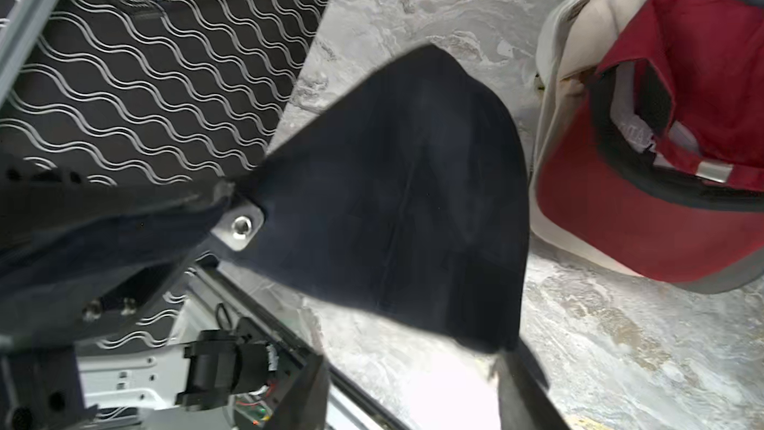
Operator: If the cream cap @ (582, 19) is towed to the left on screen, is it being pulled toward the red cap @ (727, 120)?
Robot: No
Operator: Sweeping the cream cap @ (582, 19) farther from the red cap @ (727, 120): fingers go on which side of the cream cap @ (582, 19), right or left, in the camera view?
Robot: Right
